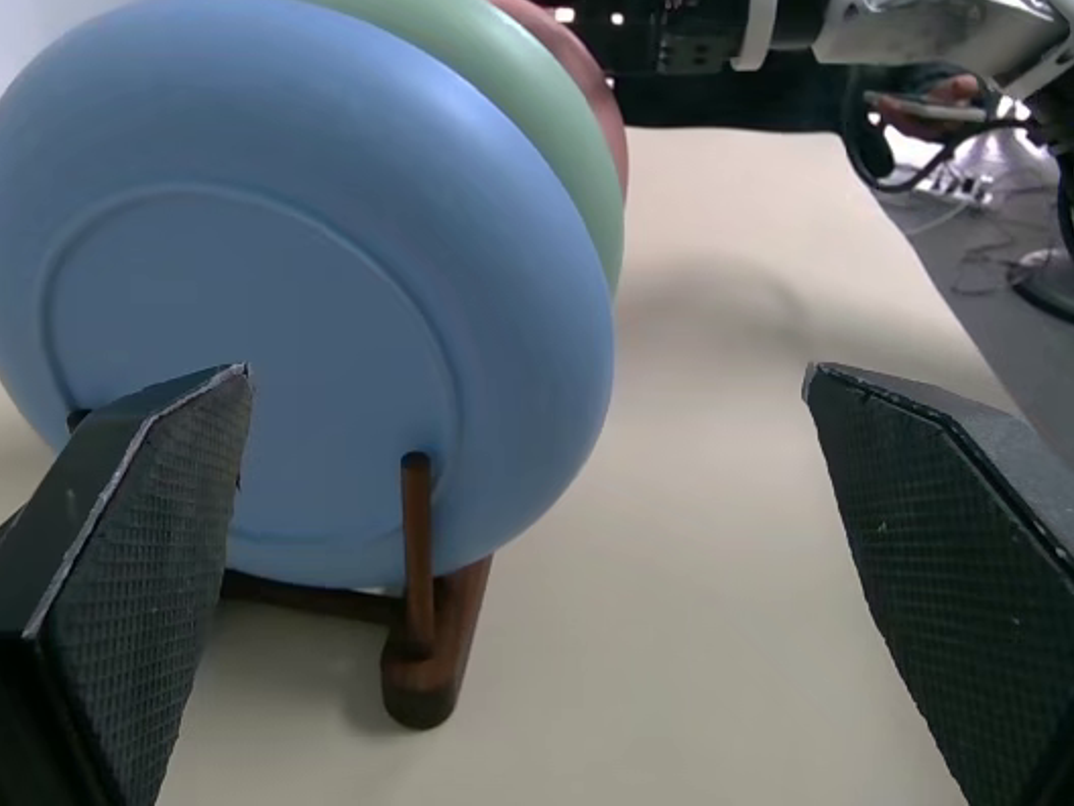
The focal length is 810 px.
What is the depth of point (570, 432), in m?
0.207
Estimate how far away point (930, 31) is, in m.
0.346
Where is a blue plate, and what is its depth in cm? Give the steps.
Position in the image: (295, 277)
Edges: (7, 94), (574, 472)
Size in the image = sqrt((574 - 7)^2 + (472 - 94)^2) = 681 px
Actual size ≈ 17.2 cm
Distance = focal length * actual size / size in the image = 810 * 17.2 / 681 = 20.5 cm
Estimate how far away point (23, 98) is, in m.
0.190
